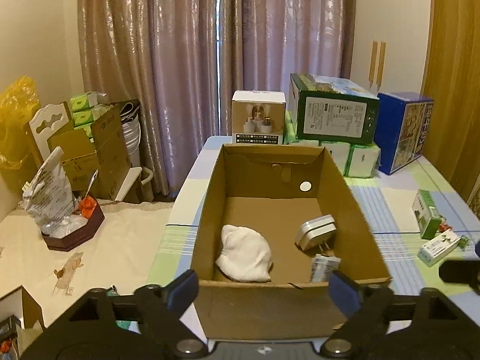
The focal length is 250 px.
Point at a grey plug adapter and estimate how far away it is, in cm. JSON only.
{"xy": [315, 231], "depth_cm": 40.6}
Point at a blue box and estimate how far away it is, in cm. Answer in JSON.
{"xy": [404, 131], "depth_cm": 60.7}
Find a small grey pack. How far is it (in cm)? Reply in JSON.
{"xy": [323, 268], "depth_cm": 38.0}
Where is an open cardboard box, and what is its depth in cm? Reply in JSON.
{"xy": [352, 214], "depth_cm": 35.6}
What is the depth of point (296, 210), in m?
0.54
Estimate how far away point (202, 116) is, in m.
1.56
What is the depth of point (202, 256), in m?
0.31
